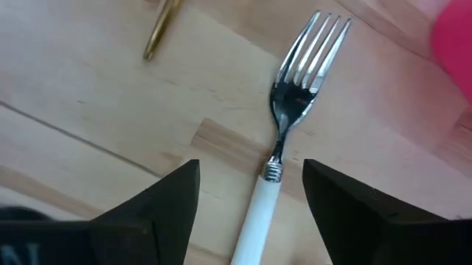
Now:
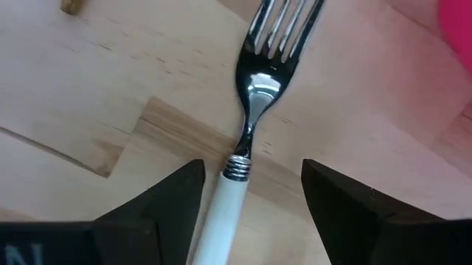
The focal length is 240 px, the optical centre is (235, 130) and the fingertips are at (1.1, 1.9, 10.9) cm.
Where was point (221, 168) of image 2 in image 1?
[259, 172]
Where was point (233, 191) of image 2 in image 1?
[268, 191]
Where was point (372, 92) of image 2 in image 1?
[380, 110]
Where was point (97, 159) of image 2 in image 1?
[163, 167]
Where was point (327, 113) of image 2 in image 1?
[343, 127]
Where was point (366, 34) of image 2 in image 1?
[375, 65]
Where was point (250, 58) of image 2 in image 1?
[281, 86]
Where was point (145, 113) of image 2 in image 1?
[199, 131]
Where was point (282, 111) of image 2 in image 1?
[307, 126]
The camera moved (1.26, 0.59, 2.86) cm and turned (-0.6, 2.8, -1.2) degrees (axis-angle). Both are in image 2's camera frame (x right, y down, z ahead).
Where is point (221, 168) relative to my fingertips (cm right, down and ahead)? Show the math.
Same point in image 1: (259, 172)
Lens distortion: small
With the camera's turn undone = (259, 172) rotated by (0.6, -2.8, 1.2) degrees = (246, 170)
Shift in x = 246 − 221 = 25 px
Pixels from centre = 246 − 235 = 11 px
Depth = (focal length × move right − pixels from centre × move ahead) / shift = (240 × 1.26 − 11 × 2.86) / 25 = (302.4 − 31.46) / 25 = 270.94 / 25 = 10.8 cm
Right of the camera = (x − centre x) × depth / focal length = (221 − 235) × 10.8 / 240 = -0.6 cm
Down from the camera = (y − centre y) × depth / focal length = (168 − 130) × 10.8 / 240 = 1.7 cm
Offset = (right, down, depth) − fingertips = (-0.6, 1.7, 10.8) − (1.1, 1.9, 10.9) = (-1.7, -0.2, -0.1) cm
Is that point where the fingertips would close? yes
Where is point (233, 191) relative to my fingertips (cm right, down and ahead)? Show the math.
Same point in image 1: (268, 191)
Lens distortion: small
With the camera's turn undone = (268, 191) rotated by (0.6, -2.8, 1.2) degrees = (255, 189)
Shift in x = 255 − 233 = 22 px
Pixels from centre = 255 − 235 = 20 px
Depth = (focal length × move right − pixels from centre × move ahead) / shift = (240 × 1.26 − 20 × 2.86) / 22 = (302.4 − 57.2) / 22 = 245.2 / 22 = 11.1 cm
Right of the camera = (x − centre x) × depth / focal length = (233 − 235) × 11.1 / 240 = -0.1 cm
Down from the camera = (y − centre y) × depth / focal length = (191 − 130) × 11.1 / 240 = 2.8 cm
Offset = (right, down, depth) − fingertips = (-0.1, 2.8, 11.1) − (1.1, 1.9, 10.9) = (-1.2, 0.9, 0.2) cm
Is that point where the fingertips would close? yes
